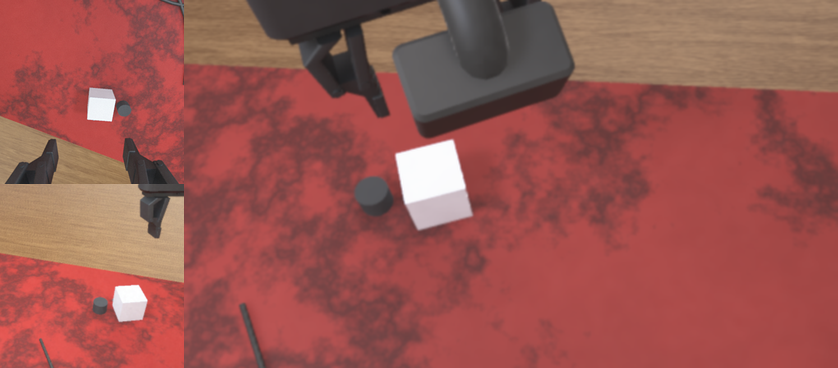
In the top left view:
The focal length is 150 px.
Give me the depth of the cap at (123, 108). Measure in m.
0.348 meters
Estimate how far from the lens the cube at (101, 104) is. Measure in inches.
12.2 inches
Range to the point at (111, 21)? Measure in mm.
297 millimeters
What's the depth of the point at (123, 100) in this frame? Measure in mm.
366 millimeters
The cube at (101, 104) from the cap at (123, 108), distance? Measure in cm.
6.7 centimeters
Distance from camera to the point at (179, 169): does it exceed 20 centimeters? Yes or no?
yes
